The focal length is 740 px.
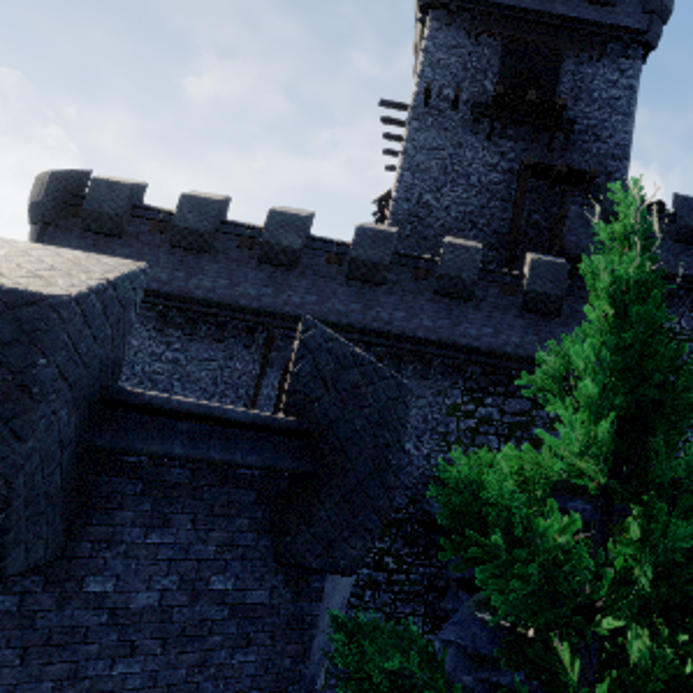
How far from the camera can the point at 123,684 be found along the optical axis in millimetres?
6443

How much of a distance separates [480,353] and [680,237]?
969 centimetres

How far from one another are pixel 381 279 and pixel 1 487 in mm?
20340

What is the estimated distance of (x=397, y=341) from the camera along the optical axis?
986 inches

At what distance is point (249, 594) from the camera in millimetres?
7116

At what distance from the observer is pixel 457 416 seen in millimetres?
24920

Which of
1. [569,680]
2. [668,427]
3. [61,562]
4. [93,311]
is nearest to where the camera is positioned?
[93,311]

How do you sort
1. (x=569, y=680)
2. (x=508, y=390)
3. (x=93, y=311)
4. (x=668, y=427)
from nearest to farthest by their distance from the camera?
(x=93, y=311) < (x=668, y=427) < (x=569, y=680) < (x=508, y=390)

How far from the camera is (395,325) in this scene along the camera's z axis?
983 inches

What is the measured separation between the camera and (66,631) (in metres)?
6.13

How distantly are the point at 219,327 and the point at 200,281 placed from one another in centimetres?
167

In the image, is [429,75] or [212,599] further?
[429,75]

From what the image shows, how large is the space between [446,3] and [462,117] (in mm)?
5352

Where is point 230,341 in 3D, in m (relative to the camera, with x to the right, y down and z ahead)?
(-3.71, -0.30, 25.86)

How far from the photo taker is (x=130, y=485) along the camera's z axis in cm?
636

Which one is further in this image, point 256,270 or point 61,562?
point 256,270

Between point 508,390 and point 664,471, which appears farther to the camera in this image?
point 508,390

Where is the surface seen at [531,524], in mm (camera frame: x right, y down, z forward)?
(1507, 1396, 5968)

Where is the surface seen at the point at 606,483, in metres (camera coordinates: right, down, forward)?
(2.37, 1.22, 6.63)

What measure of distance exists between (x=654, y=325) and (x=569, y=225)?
72.7 feet

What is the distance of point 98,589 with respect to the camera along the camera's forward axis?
6.26 meters

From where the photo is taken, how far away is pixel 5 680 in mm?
5900

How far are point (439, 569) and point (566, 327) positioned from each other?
346 inches
